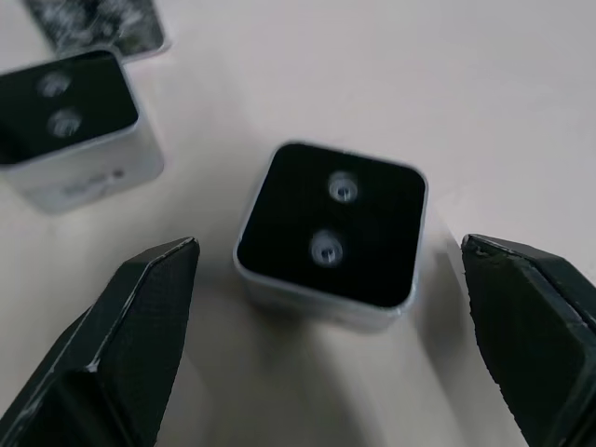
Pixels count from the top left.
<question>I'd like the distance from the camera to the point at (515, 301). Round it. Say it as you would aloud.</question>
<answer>seven centimetres</answer>
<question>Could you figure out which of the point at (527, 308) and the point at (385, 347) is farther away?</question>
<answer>the point at (385, 347)</answer>
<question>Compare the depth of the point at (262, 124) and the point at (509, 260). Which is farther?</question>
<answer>the point at (262, 124)</answer>
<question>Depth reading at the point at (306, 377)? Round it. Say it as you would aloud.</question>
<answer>nine centimetres</answer>
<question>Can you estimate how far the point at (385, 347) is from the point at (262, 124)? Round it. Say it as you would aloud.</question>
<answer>nine centimetres</answer>
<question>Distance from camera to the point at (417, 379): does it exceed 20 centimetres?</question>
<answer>no</answer>
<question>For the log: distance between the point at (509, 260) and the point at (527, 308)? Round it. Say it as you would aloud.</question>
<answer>one centimetre</answer>
